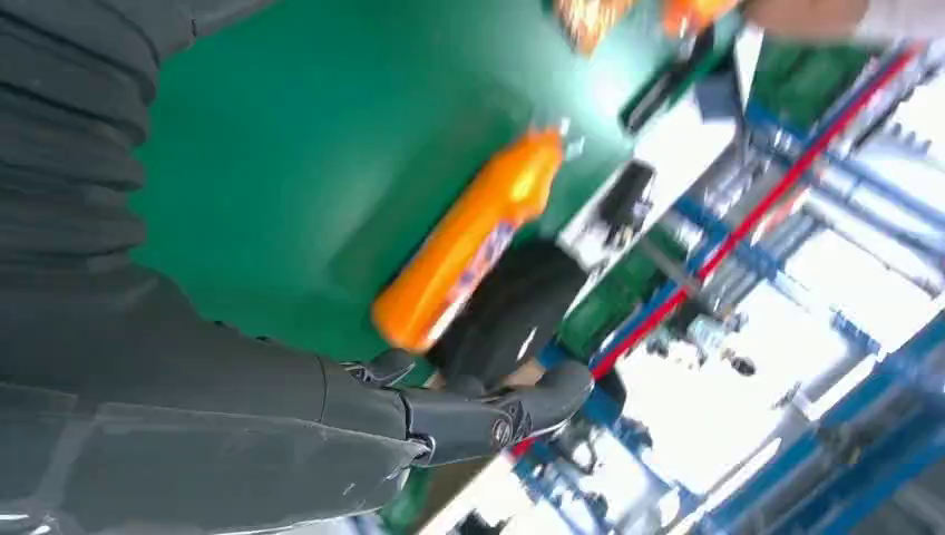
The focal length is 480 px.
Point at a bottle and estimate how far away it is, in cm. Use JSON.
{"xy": [503, 200], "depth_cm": 48.3}
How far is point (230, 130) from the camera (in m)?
0.294
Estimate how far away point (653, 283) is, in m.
2.373
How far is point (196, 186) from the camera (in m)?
0.305
